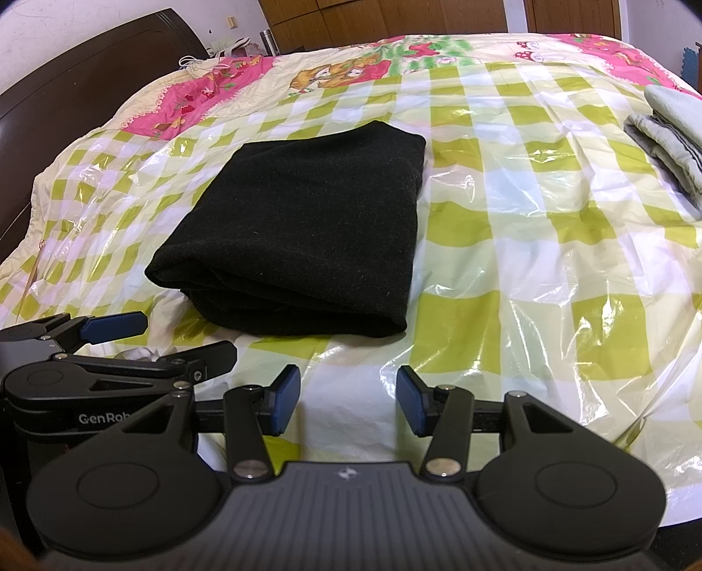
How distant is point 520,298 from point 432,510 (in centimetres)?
18.2

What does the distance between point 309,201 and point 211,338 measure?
140 millimetres

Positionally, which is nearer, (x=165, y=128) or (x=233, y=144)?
(x=233, y=144)

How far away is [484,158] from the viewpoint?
30.5cm

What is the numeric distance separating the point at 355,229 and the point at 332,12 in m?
2.407

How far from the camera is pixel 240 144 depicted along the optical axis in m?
0.539

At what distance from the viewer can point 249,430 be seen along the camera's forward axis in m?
0.070

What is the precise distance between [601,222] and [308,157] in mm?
282

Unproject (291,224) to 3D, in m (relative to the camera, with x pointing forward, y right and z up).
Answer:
(0.249, -0.044, 0.052)

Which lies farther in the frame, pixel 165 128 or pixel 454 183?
pixel 165 128

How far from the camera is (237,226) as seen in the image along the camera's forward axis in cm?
24.9

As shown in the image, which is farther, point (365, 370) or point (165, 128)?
point (165, 128)

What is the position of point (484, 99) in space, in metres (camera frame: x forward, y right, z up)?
(0.398, 0.205, 0.290)

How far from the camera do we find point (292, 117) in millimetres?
554

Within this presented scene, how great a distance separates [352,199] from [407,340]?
0.126 m

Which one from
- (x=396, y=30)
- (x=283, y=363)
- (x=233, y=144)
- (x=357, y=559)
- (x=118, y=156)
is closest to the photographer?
(x=357, y=559)

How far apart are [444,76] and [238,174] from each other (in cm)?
44.5

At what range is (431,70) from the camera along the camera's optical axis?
0.527 meters

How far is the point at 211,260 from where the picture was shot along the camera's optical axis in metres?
0.207

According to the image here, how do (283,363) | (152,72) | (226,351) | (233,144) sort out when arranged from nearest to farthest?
1. (226,351)
2. (283,363)
3. (233,144)
4. (152,72)

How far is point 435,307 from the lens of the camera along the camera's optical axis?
0.675 feet

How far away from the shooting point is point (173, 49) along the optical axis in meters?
1.053

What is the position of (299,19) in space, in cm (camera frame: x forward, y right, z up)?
(175.1, -35.8, 199.5)
